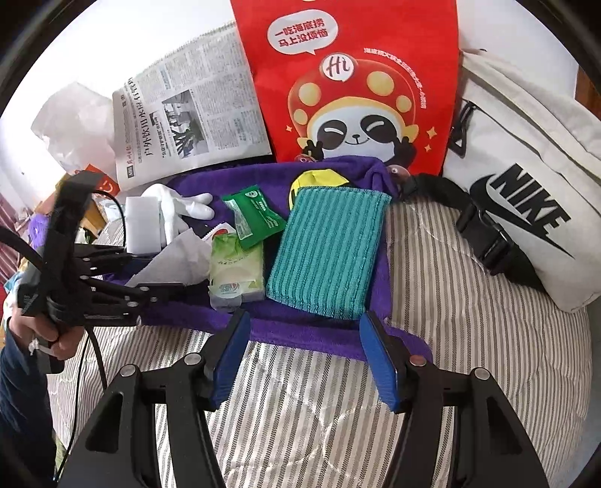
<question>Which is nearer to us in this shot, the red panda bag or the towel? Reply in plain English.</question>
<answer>The nearer one is the towel.</answer>
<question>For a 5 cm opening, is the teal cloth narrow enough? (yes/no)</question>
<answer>No</answer>
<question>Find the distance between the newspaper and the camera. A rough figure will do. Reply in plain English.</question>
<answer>Depth: 25 cm.</answer>
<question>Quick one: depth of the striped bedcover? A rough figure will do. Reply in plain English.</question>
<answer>Roughly 16 cm.</answer>
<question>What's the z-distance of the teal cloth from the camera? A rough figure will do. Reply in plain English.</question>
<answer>Roughly 19 cm.</answer>
